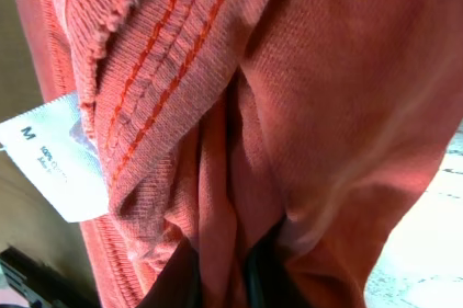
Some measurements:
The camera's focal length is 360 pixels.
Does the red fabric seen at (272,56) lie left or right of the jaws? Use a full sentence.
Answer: The red fabric seen at (272,56) is positioned to the gripper's right.
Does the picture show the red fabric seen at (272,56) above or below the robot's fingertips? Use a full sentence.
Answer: The red fabric seen at (272,56) appears above the robot's fingertips in the picture.
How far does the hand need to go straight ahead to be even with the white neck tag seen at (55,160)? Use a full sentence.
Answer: The forward distance from the fingertips along the gripper's axis to the white neck tag seen at (55,160) is 74 mm.
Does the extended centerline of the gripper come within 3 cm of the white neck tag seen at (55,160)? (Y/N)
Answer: N
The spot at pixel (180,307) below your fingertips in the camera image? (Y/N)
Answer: Y.
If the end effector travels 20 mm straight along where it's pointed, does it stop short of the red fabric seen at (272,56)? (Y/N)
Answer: N
